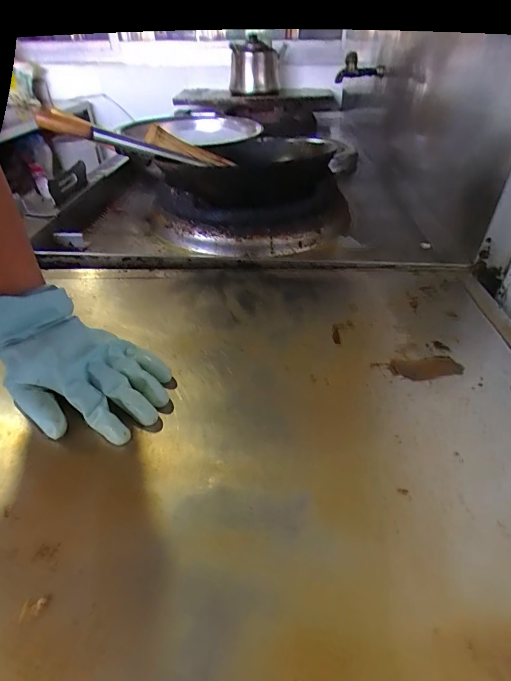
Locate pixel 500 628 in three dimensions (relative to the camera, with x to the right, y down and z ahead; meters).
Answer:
(0.149, 0.176, 0.229)

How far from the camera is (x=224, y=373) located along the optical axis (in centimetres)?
39.9

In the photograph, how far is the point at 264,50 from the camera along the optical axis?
1.216m

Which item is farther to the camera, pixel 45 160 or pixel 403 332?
pixel 45 160

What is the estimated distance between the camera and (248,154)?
2.694ft

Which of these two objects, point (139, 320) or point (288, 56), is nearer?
point (139, 320)

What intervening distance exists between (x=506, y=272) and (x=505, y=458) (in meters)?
0.346

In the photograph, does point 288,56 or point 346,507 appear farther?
point 288,56

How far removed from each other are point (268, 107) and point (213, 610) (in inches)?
57.39

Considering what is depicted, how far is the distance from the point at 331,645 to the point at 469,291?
0.433 metres

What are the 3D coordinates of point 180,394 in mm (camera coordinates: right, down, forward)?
(-75, 54, 377)

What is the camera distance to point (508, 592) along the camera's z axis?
24.3cm

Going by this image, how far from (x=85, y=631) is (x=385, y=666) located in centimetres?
18.0

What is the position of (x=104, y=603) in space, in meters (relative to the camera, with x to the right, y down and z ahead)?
(-0.097, 0.170, 0.242)

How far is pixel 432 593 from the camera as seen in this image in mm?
243

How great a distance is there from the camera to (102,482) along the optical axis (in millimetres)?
309

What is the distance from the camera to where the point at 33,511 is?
29.0 centimetres

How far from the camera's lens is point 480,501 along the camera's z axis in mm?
290

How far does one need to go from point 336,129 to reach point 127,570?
1.397 meters

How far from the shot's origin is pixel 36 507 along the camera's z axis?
29.3cm

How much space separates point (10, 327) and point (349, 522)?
1.154 ft

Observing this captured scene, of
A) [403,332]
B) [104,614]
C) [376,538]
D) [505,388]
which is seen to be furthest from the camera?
[403,332]

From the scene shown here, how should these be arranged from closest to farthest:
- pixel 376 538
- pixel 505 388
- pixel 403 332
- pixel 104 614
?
pixel 104 614 < pixel 376 538 < pixel 505 388 < pixel 403 332
